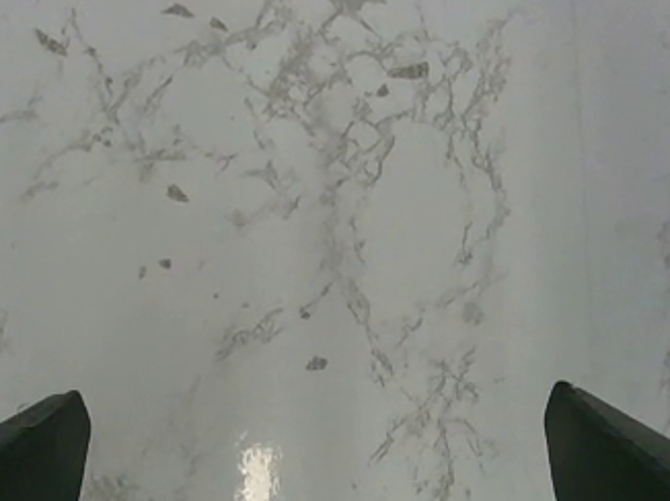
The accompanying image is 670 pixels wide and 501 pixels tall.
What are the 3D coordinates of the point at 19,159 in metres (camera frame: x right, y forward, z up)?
(-0.139, 0.353, 0.040)

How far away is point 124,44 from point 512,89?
0.217 metres

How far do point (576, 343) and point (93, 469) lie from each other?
267 millimetres

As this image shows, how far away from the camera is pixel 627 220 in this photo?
48.2 cm

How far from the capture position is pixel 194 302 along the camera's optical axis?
0.371 m

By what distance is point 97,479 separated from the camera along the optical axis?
338 millimetres

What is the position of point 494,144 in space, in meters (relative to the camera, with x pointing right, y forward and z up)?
(0.088, 0.455, 0.058)

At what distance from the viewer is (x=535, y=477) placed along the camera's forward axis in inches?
16.64

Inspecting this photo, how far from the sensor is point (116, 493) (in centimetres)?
34.0

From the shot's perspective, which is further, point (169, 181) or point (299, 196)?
point (299, 196)

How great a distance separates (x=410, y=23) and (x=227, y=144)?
0.130m

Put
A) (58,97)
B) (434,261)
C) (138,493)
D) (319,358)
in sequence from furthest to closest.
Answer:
1. (434,261)
2. (319,358)
3. (58,97)
4. (138,493)

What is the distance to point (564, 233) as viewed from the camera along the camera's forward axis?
462mm

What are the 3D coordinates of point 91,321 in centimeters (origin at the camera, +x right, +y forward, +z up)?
(-10.7, 35.1, -3.1)

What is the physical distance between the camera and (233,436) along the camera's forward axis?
36.5cm

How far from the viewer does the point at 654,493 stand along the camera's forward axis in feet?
0.329

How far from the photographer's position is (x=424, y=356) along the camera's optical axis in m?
0.411

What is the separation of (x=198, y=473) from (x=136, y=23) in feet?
0.697

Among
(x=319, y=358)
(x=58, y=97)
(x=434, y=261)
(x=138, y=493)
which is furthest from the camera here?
(x=434, y=261)

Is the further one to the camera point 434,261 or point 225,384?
point 434,261

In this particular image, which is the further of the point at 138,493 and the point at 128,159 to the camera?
the point at 128,159

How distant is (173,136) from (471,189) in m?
0.163

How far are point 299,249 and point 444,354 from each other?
9.4cm
